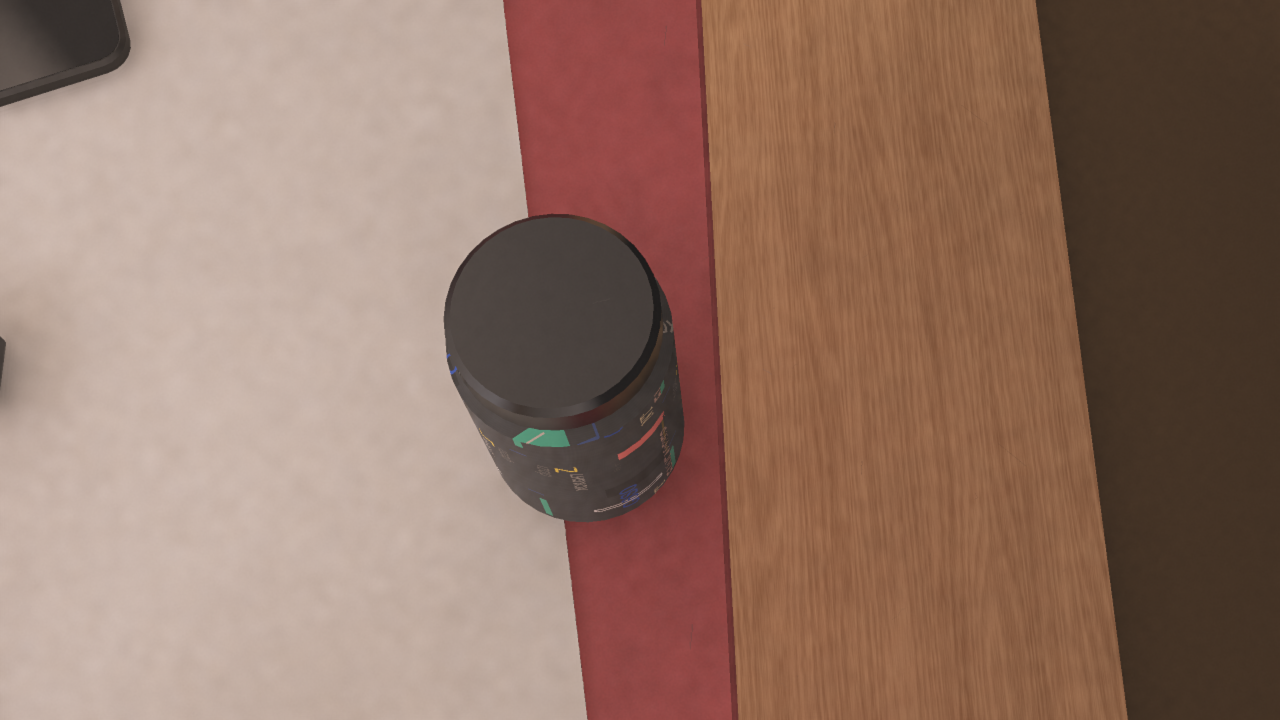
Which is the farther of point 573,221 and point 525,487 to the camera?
point 525,487

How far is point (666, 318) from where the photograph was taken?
0.460m

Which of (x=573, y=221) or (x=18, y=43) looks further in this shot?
(x=18, y=43)

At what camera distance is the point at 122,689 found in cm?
52.8

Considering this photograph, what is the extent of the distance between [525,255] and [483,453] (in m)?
0.116

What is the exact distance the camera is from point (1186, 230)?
3.176ft

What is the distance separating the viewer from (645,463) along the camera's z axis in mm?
496

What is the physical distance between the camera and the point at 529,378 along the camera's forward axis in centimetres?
43.7

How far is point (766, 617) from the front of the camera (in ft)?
3.981

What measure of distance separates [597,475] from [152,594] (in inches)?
6.29

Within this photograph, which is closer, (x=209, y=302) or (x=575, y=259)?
(x=575, y=259)

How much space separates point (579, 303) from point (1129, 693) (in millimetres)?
842

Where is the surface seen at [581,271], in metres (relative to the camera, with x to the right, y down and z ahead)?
(-0.016, -0.024, 0.447)

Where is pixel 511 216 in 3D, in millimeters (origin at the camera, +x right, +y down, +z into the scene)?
(-44, -49, 574)

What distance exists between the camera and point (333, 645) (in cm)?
52.9

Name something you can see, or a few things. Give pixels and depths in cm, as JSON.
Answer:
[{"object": "jar", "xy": [567, 365], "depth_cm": 43.8}]

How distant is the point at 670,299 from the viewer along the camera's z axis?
0.562 metres

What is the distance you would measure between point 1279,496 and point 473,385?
0.535m
